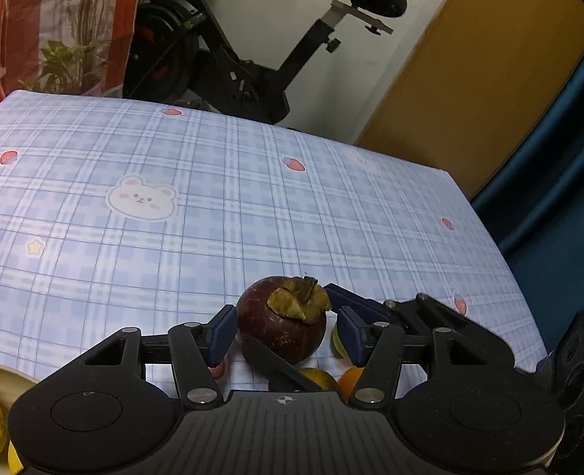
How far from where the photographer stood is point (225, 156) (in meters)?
0.301

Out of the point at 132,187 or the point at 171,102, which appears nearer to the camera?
the point at 132,187

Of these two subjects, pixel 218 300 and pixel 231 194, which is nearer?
pixel 218 300

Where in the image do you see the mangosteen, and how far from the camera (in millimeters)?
[282, 324], 147 millimeters

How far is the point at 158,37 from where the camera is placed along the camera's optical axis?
0.762 meters

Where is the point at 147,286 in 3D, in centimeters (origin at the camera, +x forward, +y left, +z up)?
(18.1, 10.3, -3.4)

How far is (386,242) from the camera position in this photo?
0.315 metres

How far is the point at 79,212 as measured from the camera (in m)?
0.189

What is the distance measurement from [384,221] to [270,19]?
1.057 meters

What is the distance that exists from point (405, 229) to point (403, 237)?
0.018 metres

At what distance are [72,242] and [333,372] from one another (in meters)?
0.226

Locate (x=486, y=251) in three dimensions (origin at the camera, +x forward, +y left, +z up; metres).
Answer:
(0.422, -0.350, -0.024)

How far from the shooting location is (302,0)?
32.55 inches

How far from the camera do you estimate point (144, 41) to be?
30.51 inches

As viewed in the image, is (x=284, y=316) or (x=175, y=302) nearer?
(x=284, y=316)

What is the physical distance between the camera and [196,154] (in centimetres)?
28.6

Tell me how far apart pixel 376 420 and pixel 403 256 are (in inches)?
11.14

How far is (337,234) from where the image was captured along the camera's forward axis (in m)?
0.291
